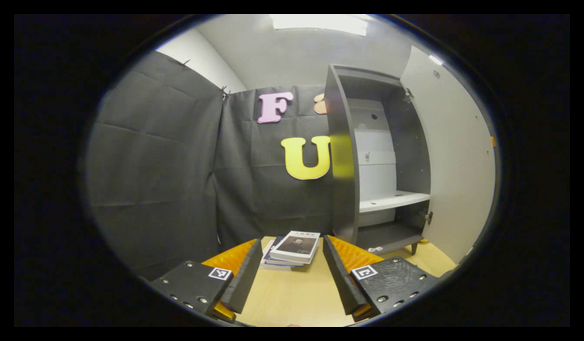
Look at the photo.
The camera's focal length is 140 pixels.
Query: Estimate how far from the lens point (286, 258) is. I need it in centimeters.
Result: 46.4 centimeters
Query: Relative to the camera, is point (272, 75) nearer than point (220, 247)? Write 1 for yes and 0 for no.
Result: 0
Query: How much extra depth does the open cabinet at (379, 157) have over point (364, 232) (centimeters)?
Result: 12.1 centimeters
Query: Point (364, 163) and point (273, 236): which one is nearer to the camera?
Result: Point (364, 163)
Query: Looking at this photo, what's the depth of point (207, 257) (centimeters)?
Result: 63.5 centimeters
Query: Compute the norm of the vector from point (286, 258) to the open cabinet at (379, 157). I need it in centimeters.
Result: 73.7 centimeters
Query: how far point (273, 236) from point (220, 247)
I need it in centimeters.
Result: 45.9 centimeters
